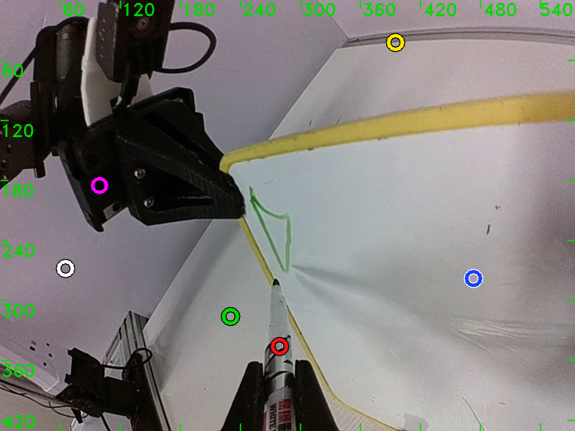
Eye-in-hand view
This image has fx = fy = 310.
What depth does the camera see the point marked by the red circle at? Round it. About 10 cm.
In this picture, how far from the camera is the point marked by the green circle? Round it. Its depth is about 40 cm.
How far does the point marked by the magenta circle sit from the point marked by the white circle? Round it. I'd say 44 cm.
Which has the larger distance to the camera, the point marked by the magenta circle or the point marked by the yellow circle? The point marked by the yellow circle.
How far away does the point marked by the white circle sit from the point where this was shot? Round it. It's roughly 47 cm from the lens.
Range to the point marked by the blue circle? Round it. Its depth is about 8 cm.
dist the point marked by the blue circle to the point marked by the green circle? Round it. Somewhere around 36 cm.
